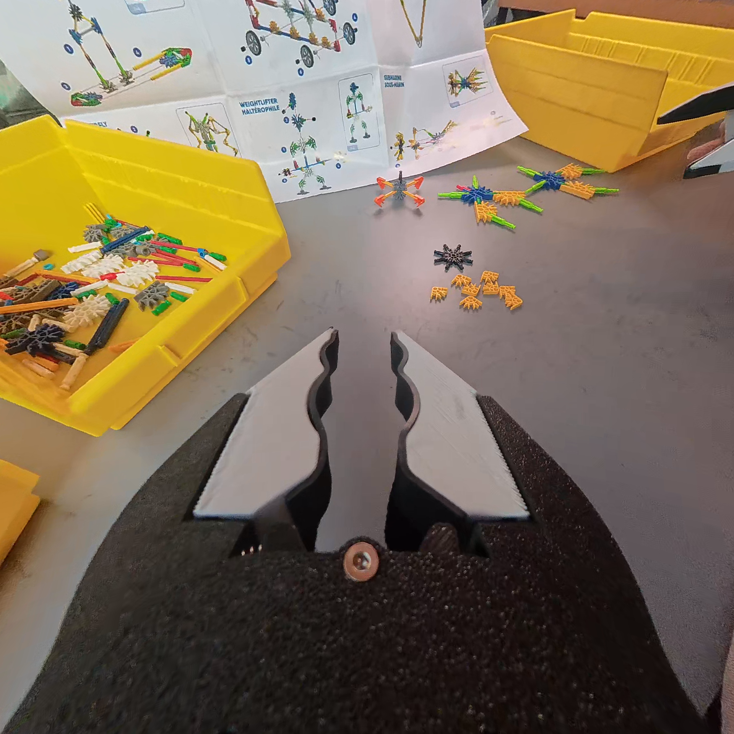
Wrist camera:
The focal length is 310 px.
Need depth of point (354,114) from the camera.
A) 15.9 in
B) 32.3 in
A
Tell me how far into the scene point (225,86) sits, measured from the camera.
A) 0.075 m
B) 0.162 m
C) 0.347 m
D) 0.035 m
C
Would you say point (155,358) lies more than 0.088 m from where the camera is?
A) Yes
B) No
A
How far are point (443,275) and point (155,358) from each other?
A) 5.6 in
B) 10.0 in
B
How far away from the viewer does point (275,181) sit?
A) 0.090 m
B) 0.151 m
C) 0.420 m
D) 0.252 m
C
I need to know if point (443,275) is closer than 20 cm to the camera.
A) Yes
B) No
B
